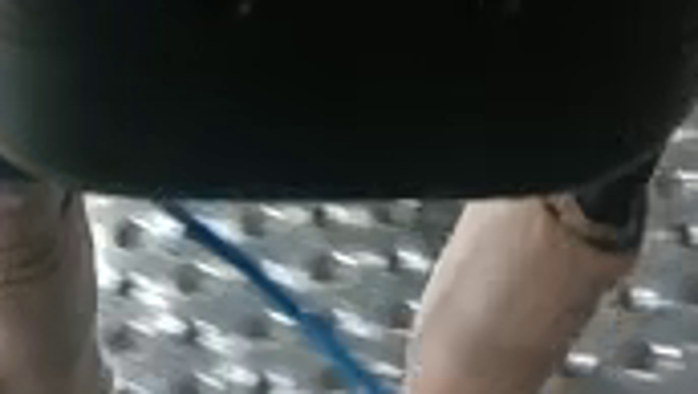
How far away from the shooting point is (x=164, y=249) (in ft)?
0.859

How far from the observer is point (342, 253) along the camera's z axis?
0.257 m

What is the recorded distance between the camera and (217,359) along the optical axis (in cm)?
24.1

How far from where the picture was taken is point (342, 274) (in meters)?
0.254

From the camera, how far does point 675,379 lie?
23.3cm

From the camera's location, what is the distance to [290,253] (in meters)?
0.258

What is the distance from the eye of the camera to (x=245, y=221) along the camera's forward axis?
0.871 ft

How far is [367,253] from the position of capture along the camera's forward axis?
257mm

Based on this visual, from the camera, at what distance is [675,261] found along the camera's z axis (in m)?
0.251
